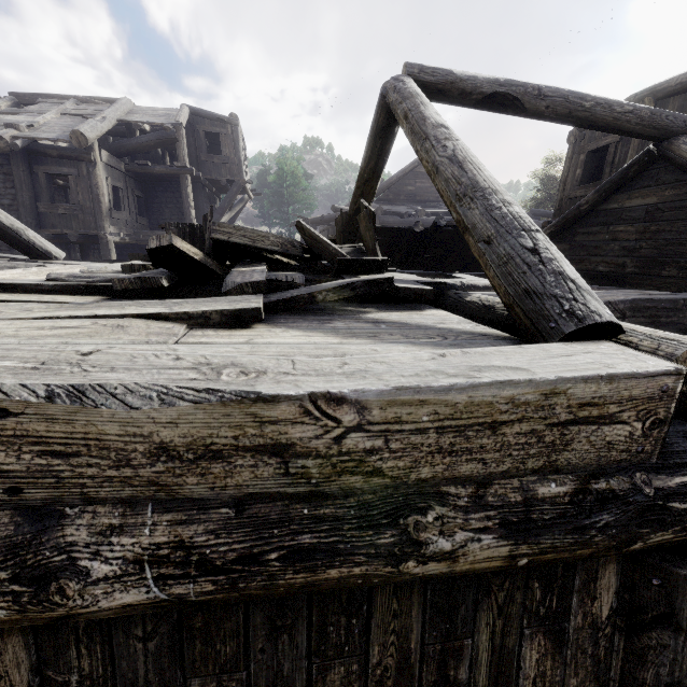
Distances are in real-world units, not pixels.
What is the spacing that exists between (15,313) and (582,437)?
308 cm

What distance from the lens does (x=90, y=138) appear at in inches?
459

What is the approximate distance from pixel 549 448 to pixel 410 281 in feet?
8.71

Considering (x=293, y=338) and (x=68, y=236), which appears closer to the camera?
(x=293, y=338)

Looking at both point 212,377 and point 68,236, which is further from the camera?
point 68,236

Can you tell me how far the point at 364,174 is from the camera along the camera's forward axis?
6.69m

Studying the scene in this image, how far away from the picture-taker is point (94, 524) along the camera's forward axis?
3.53 feet

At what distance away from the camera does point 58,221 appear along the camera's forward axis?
12.4 metres

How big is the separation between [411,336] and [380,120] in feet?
16.4

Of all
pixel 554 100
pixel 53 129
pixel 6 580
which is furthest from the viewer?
pixel 53 129

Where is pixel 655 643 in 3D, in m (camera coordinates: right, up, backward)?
(1.41, -1.35, -1.56)

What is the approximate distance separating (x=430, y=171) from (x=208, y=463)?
11.3ft

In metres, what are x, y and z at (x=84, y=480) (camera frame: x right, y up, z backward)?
(-0.81, -0.43, -1.08)

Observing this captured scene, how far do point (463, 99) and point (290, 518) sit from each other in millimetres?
6405

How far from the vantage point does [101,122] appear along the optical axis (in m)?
12.6

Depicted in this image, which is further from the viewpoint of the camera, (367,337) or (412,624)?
(367,337)

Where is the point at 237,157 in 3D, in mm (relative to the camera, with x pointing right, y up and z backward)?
(-5275, 9254, -17177)

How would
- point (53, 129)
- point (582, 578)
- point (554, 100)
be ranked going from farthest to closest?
point (53, 129)
point (554, 100)
point (582, 578)

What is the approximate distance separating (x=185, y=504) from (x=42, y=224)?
15896 millimetres

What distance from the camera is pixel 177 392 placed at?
1104 millimetres

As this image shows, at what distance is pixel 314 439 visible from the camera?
1.14 meters

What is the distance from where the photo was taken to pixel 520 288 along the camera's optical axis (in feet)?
6.90

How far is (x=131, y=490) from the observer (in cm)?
111
